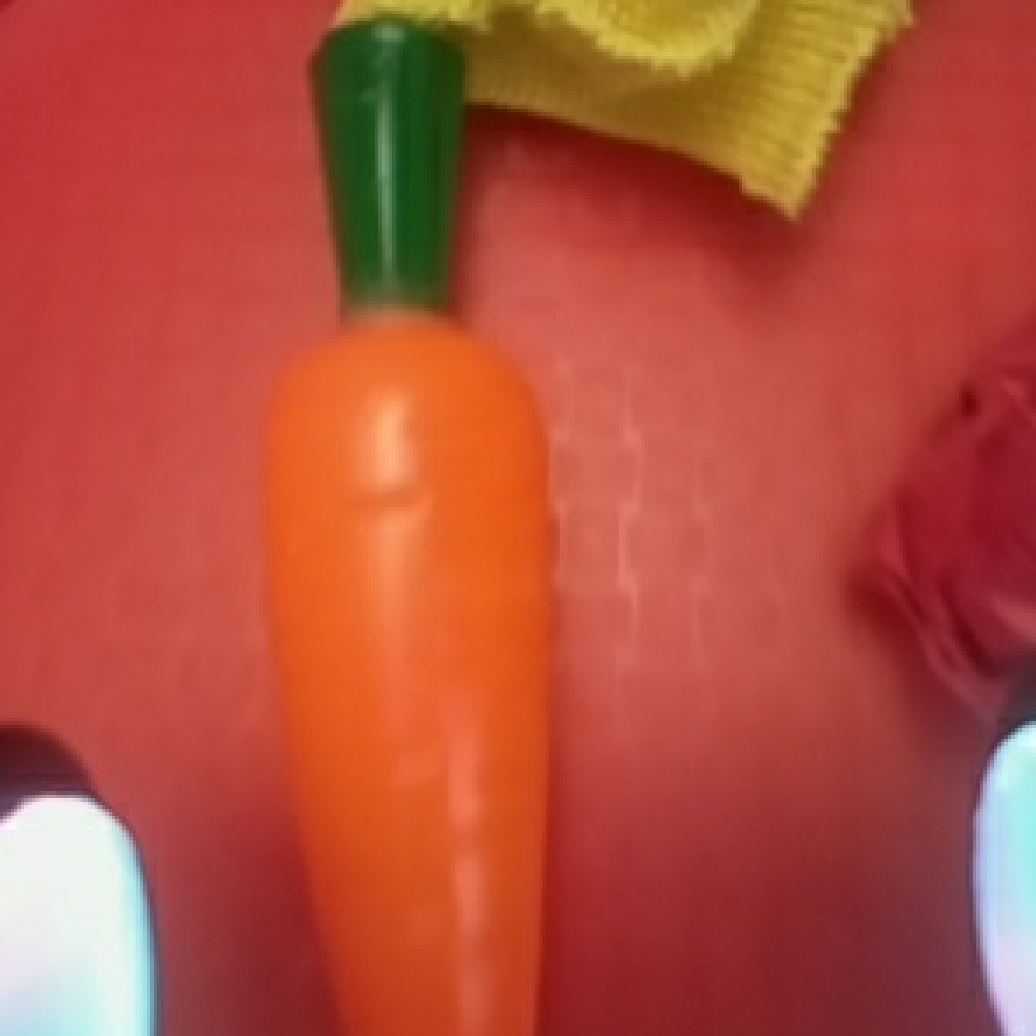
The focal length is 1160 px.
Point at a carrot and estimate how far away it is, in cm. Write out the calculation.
Pixel: (404, 477)
Opposite edges: (271, 619), (547, 619)
Apparent size = 547 - 271 = 276 px
True size ~ 2.7 cm
Distance = focal length * true size / apparent size = 1160 * 2.7 / 276 = 11.3 cm
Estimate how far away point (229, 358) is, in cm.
13.7
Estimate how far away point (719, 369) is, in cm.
13.7
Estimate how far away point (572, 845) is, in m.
0.124
